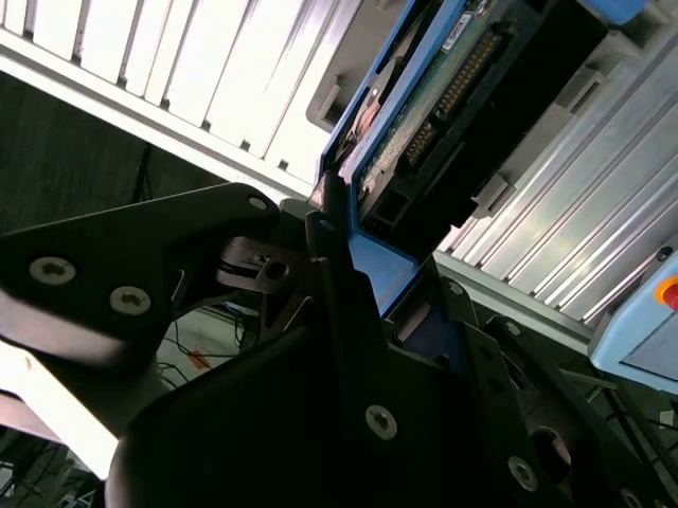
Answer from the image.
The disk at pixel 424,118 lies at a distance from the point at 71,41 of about 37.0 cm.
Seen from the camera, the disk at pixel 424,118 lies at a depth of 11.8 cm.
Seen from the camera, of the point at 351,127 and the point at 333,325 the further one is the point at 351,127.
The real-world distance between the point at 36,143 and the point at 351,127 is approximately 139.9 cm.
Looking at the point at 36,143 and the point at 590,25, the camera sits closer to the point at 590,25.
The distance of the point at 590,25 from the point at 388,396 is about 10.0 cm.
